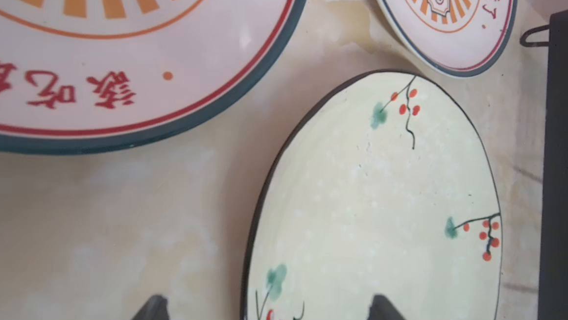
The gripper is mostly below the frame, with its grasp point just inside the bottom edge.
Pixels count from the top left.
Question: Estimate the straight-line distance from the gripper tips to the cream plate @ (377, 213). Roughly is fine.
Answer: 12 centimeters

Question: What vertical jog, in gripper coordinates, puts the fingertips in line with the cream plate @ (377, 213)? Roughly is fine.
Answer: down by 4 centimeters

